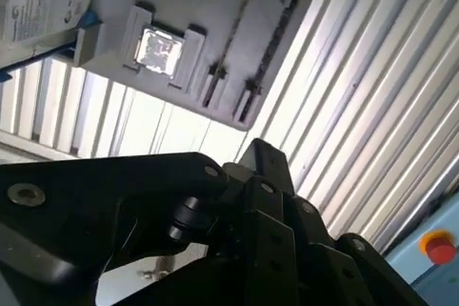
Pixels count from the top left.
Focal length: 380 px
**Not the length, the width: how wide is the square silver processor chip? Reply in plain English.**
The real-world width of the square silver processor chip is close to 35 millimetres.

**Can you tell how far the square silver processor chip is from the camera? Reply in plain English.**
Looking through the camera, the square silver processor chip is about 327 millimetres away.

